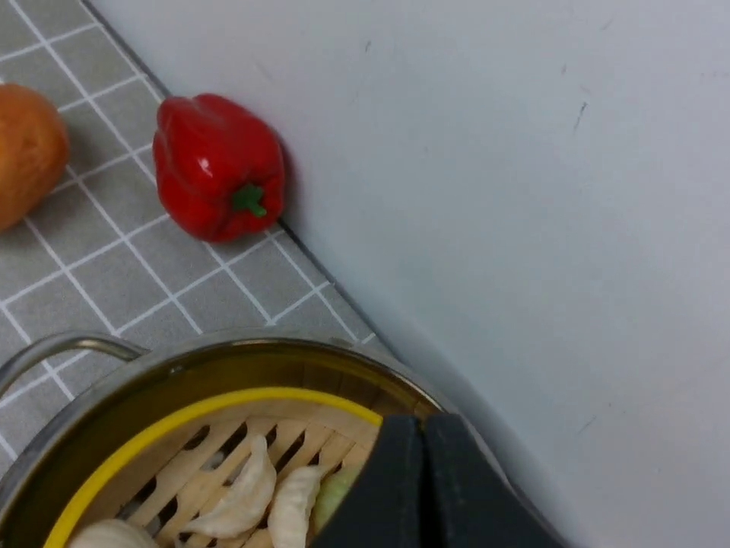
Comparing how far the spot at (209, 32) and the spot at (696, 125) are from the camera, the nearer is the spot at (696, 125).
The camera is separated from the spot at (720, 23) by 22 centimetres.
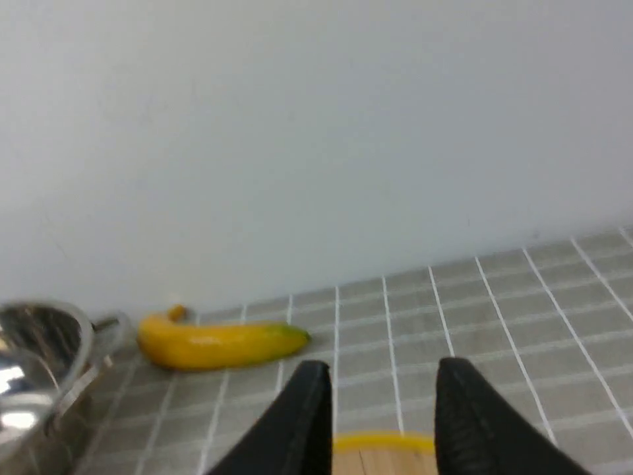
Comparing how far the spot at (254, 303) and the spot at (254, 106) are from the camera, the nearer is the spot at (254, 106).
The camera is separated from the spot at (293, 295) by 57 centimetres.
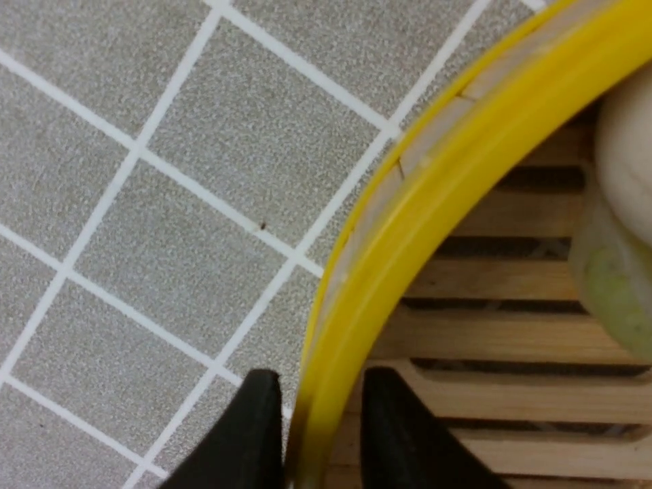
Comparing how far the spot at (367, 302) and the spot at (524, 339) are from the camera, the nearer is the spot at (367, 302).
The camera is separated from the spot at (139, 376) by 17 centimetres.
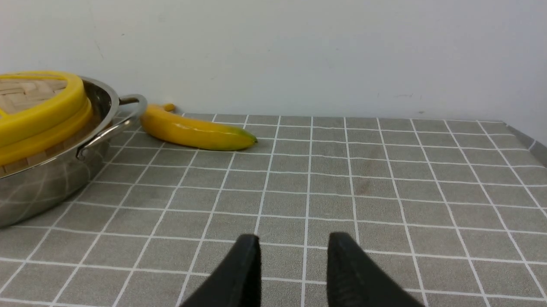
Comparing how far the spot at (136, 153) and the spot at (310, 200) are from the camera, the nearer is the spot at (310, 200).
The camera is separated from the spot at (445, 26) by 47 centimetres.
